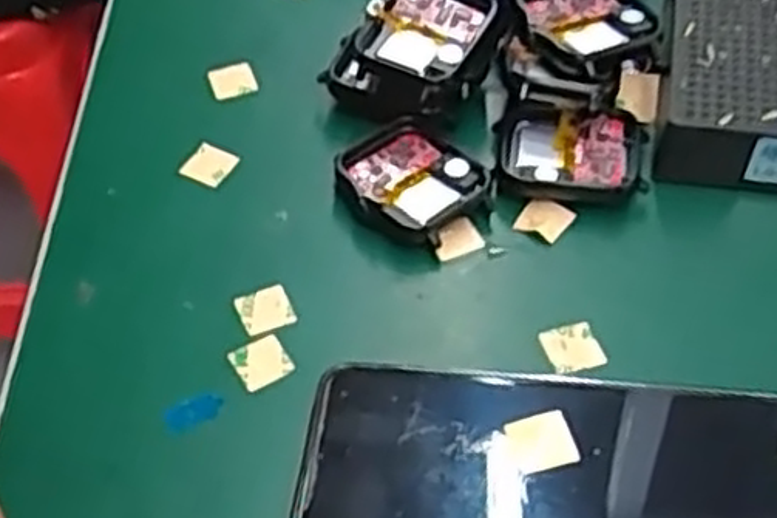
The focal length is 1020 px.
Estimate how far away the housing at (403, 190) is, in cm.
32.4
